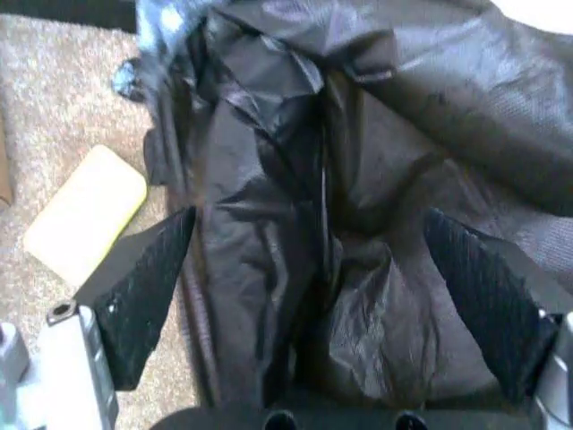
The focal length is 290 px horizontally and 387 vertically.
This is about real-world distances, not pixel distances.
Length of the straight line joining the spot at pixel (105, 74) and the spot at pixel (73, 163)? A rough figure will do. 10 cm.
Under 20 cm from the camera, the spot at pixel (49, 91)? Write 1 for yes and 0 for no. 0
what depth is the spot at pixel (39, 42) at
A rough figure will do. 36 cm.
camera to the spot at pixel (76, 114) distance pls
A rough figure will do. 36 cm.
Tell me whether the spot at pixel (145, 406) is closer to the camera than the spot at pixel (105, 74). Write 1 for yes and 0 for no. 1
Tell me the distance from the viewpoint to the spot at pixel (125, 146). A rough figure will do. 37 cm.
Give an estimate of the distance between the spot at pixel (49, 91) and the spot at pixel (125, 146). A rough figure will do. 10 cm.
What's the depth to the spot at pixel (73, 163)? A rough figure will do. 35 cm.
